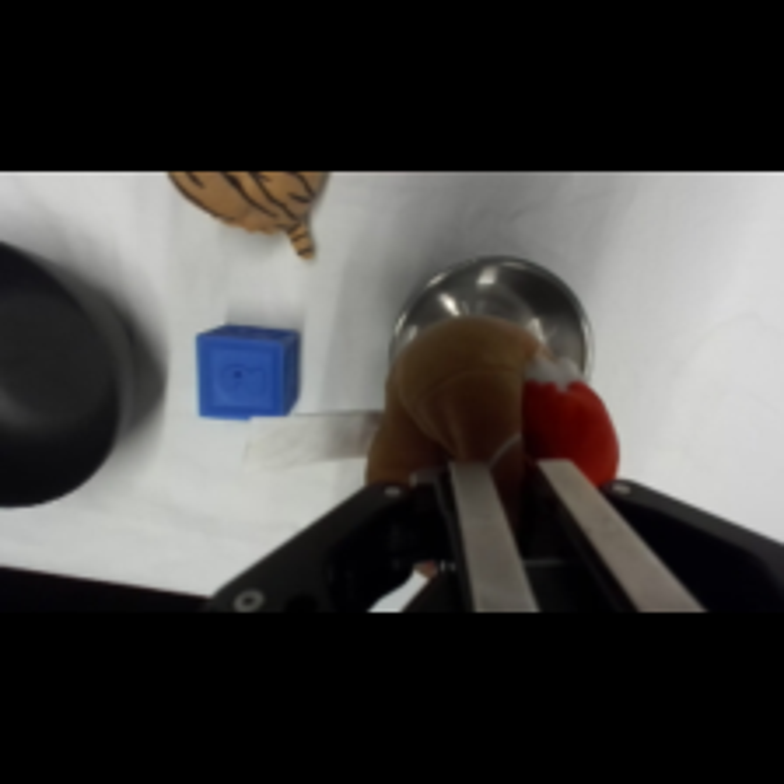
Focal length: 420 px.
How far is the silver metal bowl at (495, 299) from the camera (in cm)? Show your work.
True span ≈ 12.4 cm
Opposite edges: (403, 308), (584, 319)
Span in the image = sqrt((584 - 403)^2 + (319 - 308)^2) = 181 px
Distance = focal length * true span / span in the image = 420 * 12.4 / 181 = 28.8 cm
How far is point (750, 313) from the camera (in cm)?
31.5
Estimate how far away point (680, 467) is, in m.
0.348
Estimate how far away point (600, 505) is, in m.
0.093
